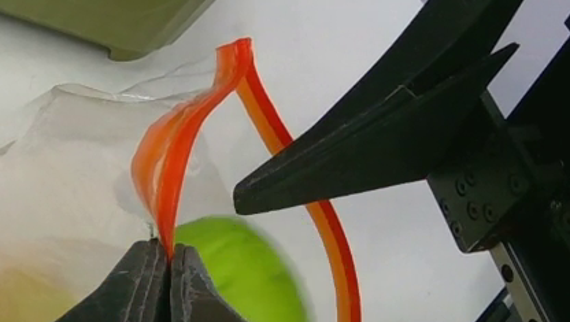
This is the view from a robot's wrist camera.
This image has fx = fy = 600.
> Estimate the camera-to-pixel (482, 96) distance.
Close to 20.9 cm.
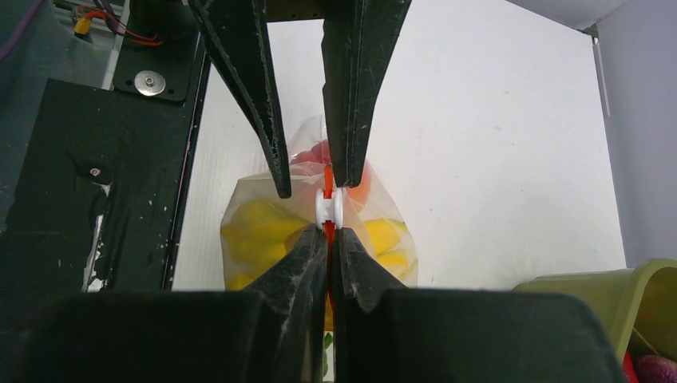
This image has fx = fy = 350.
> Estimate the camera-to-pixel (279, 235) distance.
Close to 16.0 cm.
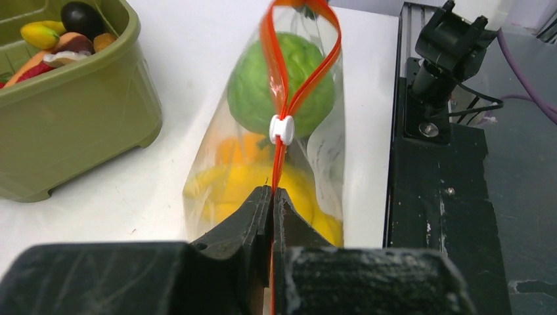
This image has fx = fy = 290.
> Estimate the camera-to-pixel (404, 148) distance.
Close to 42.7 cm.
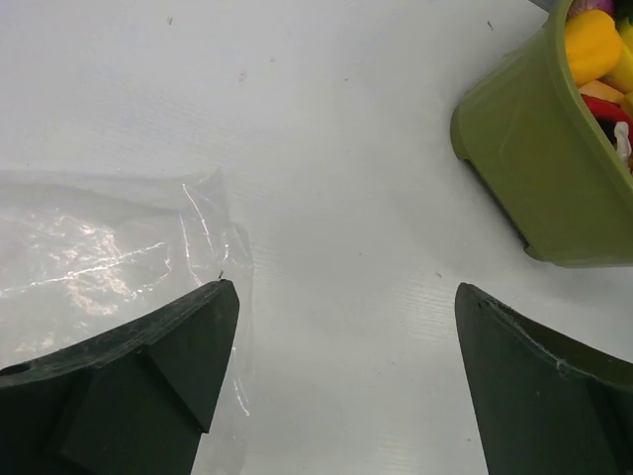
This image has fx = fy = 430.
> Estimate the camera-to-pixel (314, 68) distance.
Close to 42.7 cm.
